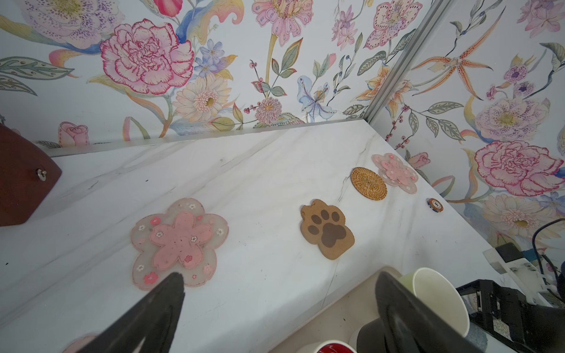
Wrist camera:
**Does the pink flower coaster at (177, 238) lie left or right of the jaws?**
left

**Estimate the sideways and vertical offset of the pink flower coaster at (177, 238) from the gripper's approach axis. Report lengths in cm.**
17.4 cm to the left / 16.2 cm down

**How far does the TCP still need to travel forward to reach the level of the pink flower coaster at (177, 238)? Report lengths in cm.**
approximately 19.9 cm

